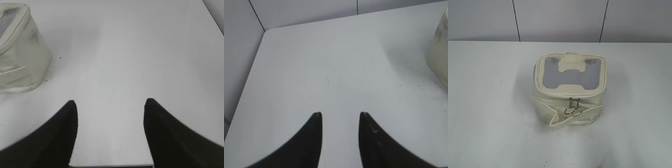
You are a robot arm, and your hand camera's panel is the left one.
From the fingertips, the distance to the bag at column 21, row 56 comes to 264 millimeters.
